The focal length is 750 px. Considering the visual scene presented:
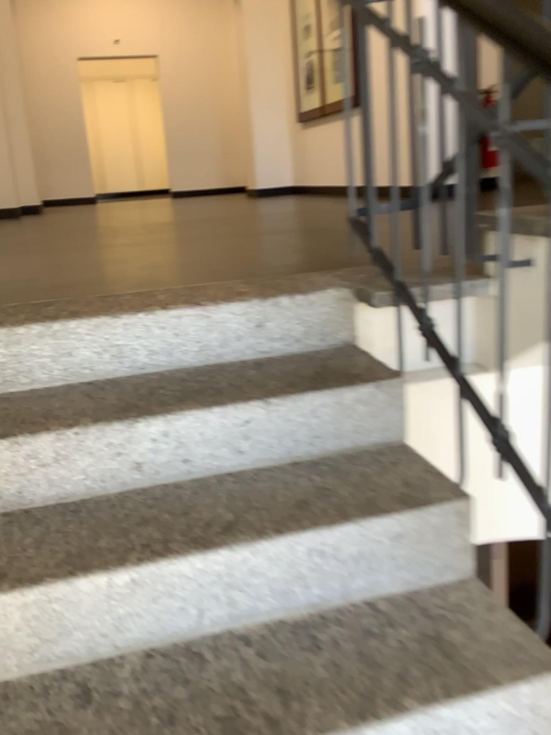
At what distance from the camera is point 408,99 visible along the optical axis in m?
1.82

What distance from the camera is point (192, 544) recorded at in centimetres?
134

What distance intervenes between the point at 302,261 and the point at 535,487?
1.30m

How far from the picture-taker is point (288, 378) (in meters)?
1.72

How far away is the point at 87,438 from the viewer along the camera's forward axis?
1515 millimetres

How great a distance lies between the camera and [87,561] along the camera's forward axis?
1300 mm

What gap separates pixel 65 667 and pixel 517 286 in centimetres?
131

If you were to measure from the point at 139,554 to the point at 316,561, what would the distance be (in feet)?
1.04

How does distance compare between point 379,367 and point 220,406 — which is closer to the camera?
point 220,406

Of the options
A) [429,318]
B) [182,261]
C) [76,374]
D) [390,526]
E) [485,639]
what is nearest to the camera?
[485,639]

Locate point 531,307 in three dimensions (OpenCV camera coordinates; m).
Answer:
(0.62, -0.14, 1.79)

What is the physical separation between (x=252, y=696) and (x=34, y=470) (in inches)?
24.6

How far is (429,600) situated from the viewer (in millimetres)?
1412

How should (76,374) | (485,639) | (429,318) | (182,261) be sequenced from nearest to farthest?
(485,639) < (76,374) < (429,318) < (182,261)

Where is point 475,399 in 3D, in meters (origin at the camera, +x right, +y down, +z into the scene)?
(0.39, 0.06, 1.45)

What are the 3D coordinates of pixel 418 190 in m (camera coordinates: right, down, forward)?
(0.34, -0.42, 1.76)

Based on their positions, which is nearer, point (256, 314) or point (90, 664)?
point (90, 664)

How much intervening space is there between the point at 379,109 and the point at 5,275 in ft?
4.54

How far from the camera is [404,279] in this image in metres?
1.81

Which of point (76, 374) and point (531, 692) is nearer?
point (531, 692)

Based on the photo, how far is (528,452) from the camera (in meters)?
1.82

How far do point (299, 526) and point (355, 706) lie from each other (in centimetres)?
33

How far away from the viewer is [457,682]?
1.19m
